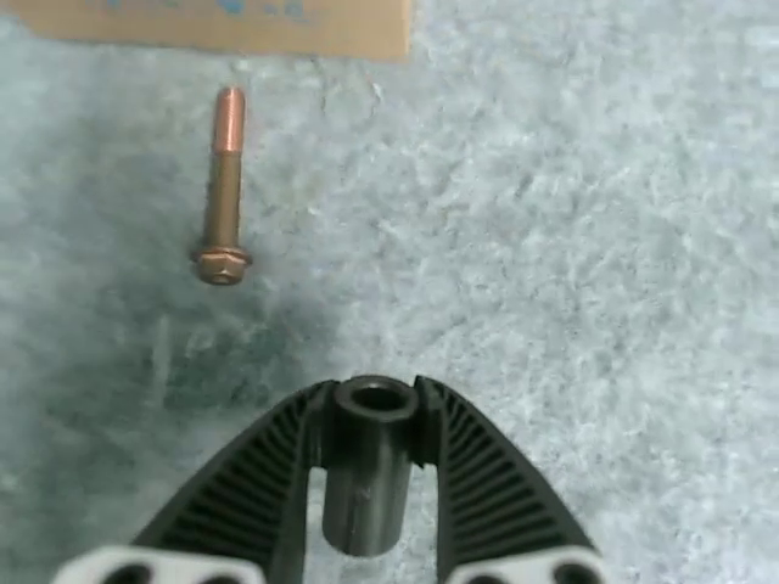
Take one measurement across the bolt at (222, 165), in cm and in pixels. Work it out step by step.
True size ≈ 7.5 cm
Endpoints: (222, 90), (222, 285)
Apparent size = 285 - 90 = 195 px
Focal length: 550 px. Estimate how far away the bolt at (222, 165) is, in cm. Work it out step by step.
Depth = focal length · true size / apparent size = 550 · 7.5 / 195 = 21.2 cm
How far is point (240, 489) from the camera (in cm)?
8.7
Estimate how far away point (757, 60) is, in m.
0.204
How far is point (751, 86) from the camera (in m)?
0.202
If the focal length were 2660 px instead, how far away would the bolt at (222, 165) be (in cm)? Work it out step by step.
Depth = focal length · true size / apparent size = 2660 · 7.5 / 195 = 102.3 cm
